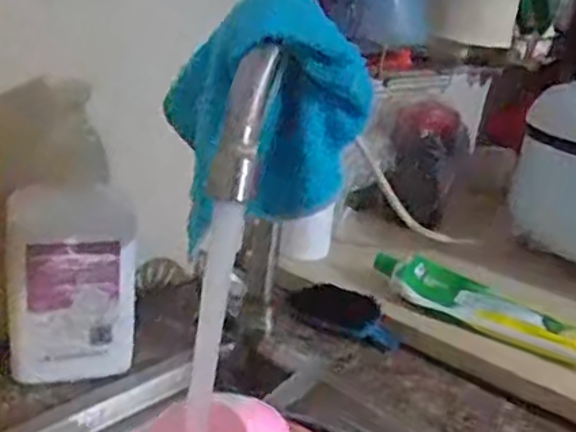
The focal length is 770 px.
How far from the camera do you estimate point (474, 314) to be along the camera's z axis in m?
0.615

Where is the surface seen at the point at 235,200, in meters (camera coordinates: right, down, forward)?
(-0.023, -0.007, 0.336)

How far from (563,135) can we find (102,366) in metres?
0.441

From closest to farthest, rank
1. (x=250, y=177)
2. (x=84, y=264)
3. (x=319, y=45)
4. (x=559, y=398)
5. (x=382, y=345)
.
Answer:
(x=250, y=177), (x=319, y=45), (x=84, y=264), (x=559, y=398), (x=382, y=345)

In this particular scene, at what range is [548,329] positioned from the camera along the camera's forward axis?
1.941 feet

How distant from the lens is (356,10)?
30.92 inches

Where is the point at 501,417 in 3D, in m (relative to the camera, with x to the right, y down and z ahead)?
(0.152, 0.143, 0.539)

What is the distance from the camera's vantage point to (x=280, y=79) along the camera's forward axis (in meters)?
0.379

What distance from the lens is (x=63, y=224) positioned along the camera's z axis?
512mm

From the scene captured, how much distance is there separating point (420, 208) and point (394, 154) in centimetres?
6.6

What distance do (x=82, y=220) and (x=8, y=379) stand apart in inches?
4.61

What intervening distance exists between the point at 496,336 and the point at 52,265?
1.107ft

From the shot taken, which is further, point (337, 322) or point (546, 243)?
point (546, 243)

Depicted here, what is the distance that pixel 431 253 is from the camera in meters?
0.764

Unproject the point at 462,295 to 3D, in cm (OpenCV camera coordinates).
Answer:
(14.5, 6.6, 63.2)

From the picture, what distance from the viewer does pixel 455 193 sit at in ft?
2.635

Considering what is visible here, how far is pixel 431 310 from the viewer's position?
0.627 m

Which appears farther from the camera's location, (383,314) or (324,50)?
(383,314)

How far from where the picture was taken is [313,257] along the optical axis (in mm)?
706

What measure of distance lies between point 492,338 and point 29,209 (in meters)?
0.356

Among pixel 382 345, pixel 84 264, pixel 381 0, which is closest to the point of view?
pixel 84 264

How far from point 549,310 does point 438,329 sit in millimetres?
129

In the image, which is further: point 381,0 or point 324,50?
point 381,0
